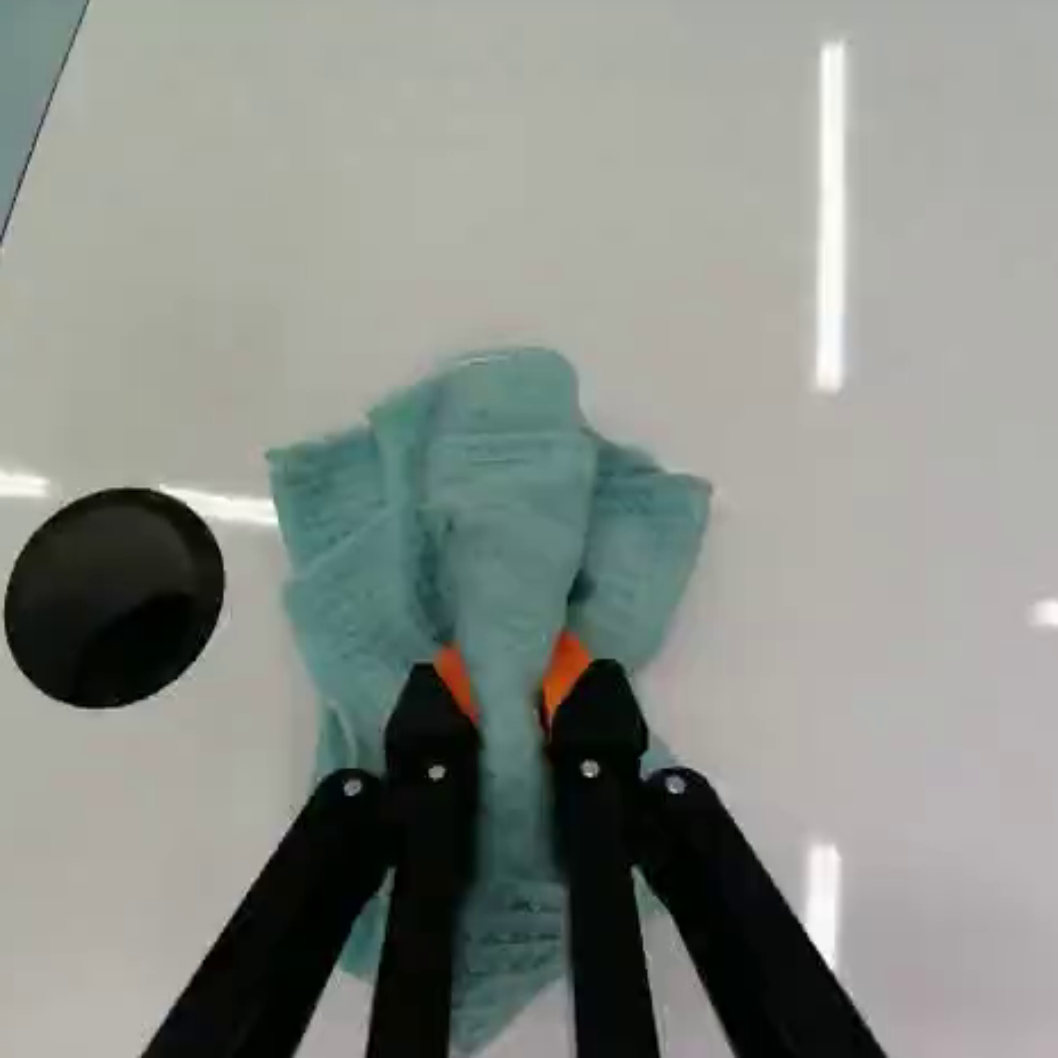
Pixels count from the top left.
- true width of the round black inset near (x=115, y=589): 9 cm
